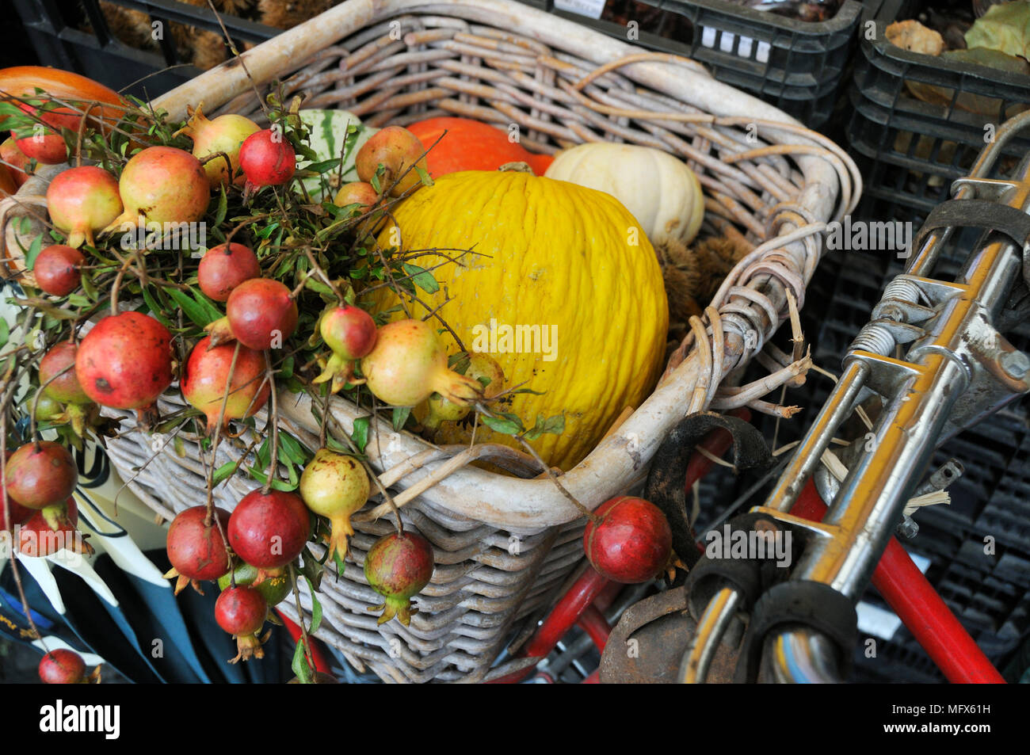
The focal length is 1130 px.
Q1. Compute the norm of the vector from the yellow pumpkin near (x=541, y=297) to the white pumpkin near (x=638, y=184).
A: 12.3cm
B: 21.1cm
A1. B: 21.1cm

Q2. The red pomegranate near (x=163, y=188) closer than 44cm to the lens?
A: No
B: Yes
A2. A: No

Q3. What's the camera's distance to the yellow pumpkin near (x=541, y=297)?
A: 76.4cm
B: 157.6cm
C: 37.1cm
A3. A: 76.4cm

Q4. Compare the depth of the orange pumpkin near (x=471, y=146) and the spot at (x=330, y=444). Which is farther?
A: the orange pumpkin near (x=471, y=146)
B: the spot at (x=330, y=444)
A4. A: the orange pumpkin near (x=471, y=146)

